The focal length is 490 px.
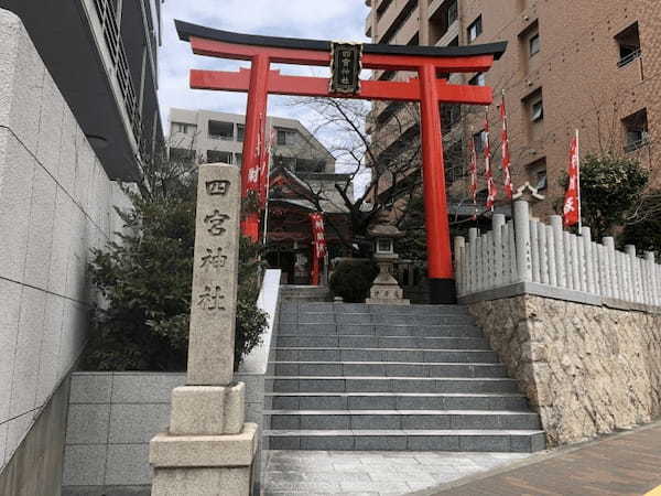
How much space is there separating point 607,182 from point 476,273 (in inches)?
187

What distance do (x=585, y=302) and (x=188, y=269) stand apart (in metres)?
6.30

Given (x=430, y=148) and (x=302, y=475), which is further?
(x=430, y=148)

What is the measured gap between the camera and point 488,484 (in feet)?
15.9

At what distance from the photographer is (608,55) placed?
51.8 feet

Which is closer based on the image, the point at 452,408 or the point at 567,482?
the point at 567,482

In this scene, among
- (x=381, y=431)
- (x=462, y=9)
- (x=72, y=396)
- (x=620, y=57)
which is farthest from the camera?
(x=462, y=9)

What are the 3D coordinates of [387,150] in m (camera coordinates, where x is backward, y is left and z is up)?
(-16.17, -1.87, 3.21)

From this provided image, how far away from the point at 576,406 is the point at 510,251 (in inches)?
94.6

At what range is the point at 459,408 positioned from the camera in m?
6.79

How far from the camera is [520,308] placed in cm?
725

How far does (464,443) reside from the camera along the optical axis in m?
6.14

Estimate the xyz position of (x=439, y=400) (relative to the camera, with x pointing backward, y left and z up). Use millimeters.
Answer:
(-6824, -1507, -2119)

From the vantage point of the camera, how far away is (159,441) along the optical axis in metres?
3.63

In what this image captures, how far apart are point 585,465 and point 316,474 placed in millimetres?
3017

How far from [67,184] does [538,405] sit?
625 centimetres

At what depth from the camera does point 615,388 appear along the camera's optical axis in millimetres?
7875

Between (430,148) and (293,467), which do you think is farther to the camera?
(430,148)

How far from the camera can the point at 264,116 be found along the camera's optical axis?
12.3 meters

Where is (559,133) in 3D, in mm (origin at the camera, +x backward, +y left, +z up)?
(-17656, -8215, 4097)

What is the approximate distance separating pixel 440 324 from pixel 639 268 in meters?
4.25

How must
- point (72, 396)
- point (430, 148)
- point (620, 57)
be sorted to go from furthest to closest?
point (620, 57)
point (430, 148)
point (72, 396)

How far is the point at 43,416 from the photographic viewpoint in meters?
4.18
